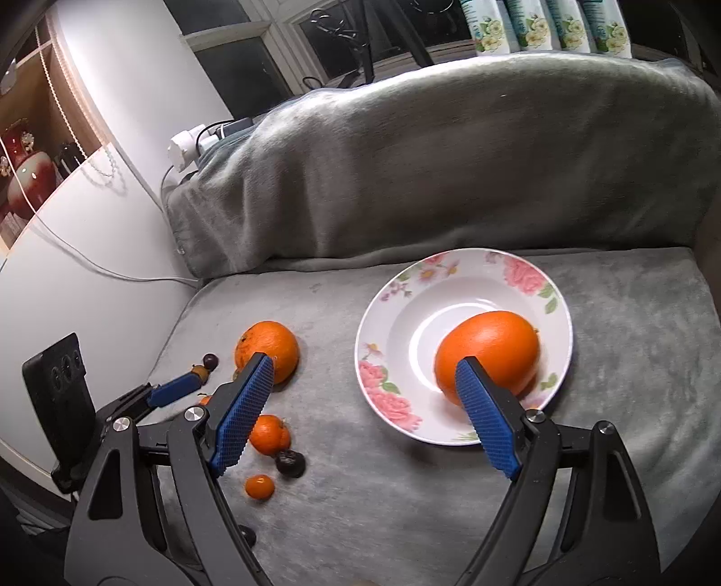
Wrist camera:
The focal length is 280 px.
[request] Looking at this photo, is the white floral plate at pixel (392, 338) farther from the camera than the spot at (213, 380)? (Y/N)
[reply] N
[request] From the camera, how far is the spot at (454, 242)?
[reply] 298 mm
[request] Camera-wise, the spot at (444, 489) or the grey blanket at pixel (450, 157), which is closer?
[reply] the spot at (444, 489)
